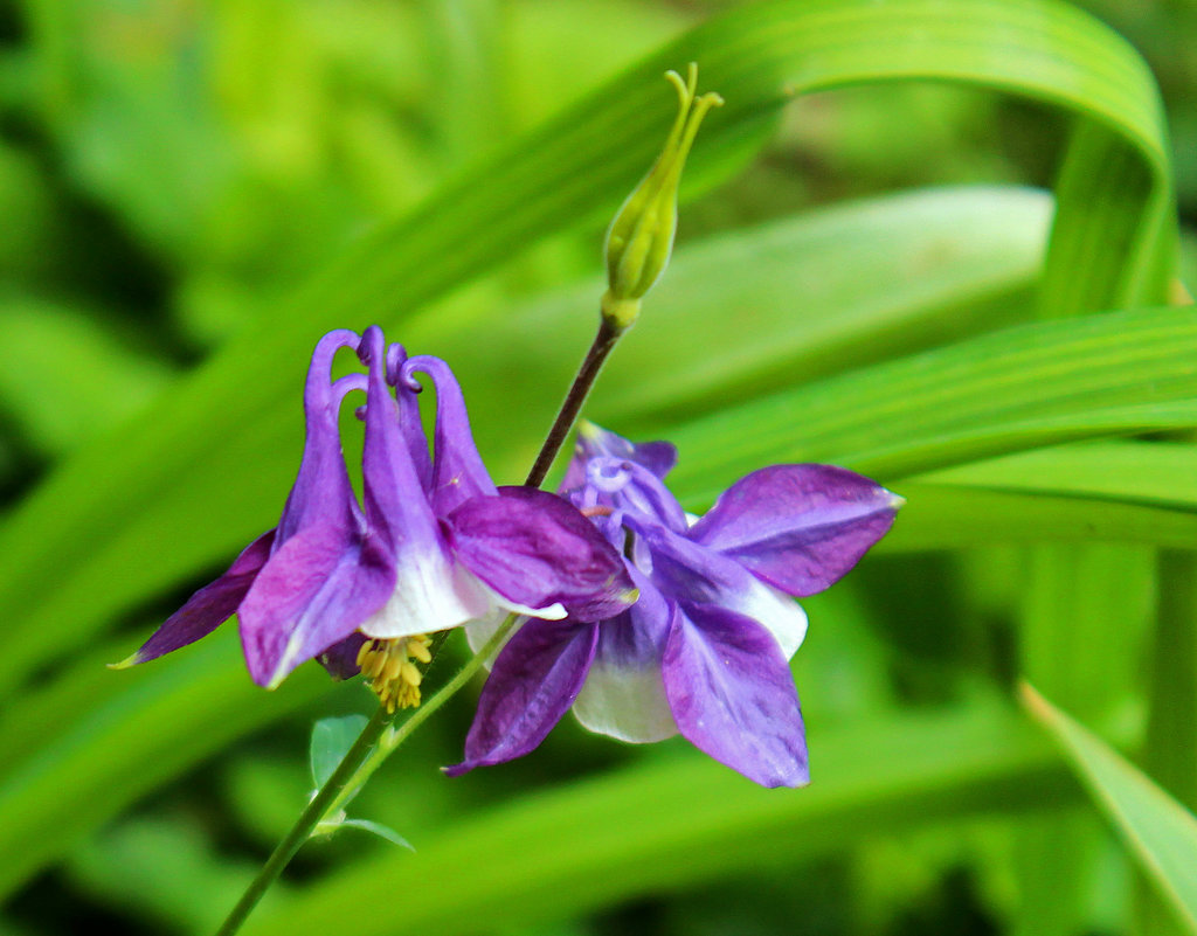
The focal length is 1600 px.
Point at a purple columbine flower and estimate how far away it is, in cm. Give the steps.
Position in the image: (395, 534)
Endpoints: (122, 663), (564, 501)
Size in pixels = sqrt((564 - 122)^2 + (663 - 501)^2) = 471 px
Actual size: about 4.1 cm
Distance = focal length * actual size / size in pixels = 1600 * 4.1 / 471 = 13.9 cm
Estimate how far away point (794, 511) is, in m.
0.151
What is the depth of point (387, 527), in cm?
14.0
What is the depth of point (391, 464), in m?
0.143
